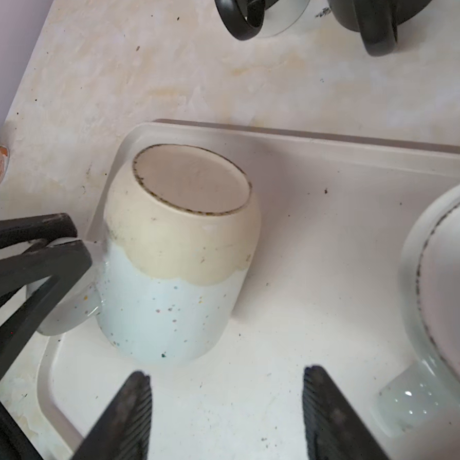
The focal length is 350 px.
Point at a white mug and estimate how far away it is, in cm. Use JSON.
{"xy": [162, 283], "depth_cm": 16.5}
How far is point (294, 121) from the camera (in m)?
0.27
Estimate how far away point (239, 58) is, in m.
0.32
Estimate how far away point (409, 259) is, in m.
0.12
